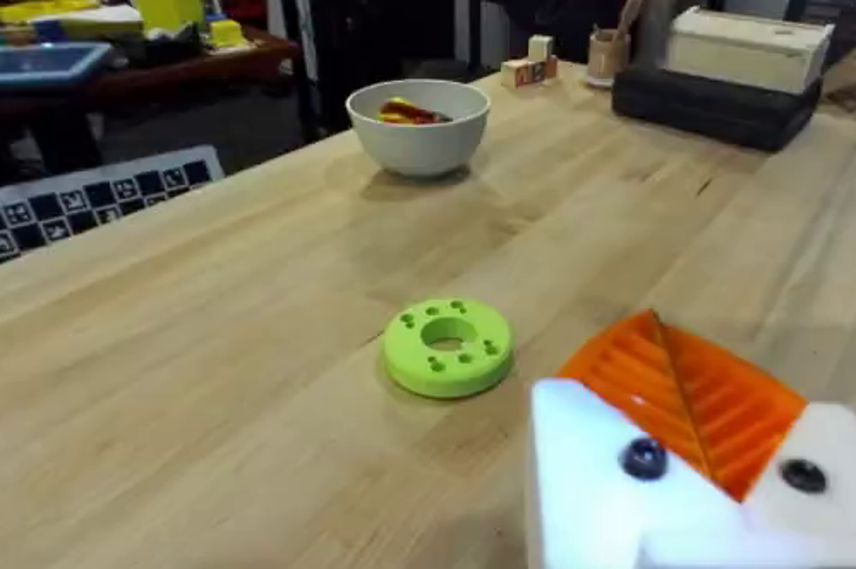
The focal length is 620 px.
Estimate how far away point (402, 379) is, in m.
0.406
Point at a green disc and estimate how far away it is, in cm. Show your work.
Pixel: (448, 335)
Endpoints: (383, 347), (512, 347)
Size in the image = 512 - 383 = 129 px
Physical size ≈ 8.6 cm
Distance from the camera = focal length * physical size / size in the image = 620 * 8.6 / 129 = 41.3 cm
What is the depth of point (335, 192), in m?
0.646
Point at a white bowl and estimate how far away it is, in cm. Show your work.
Pixel: (426, 149)
Endpoints: (354, 127), (484, 127)
Size in the image = 484 - 354 = 130 px
Physical size ≈ 13.1 cm
Distance from the camera = focal length * physical size / size in the image = 620 * 13.1 / 130 = 62.5 cm
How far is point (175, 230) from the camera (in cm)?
57.5
